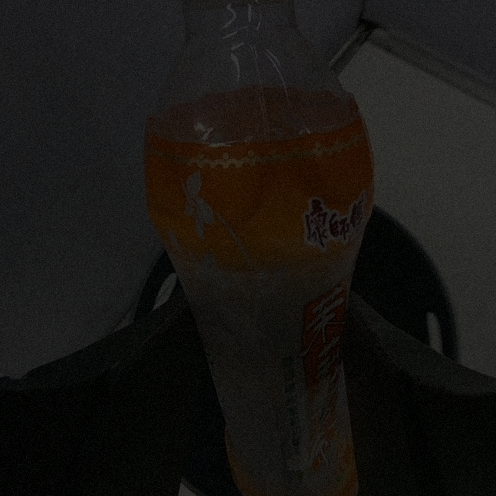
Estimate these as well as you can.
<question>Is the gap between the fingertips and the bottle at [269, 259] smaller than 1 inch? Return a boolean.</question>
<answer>False</answer>
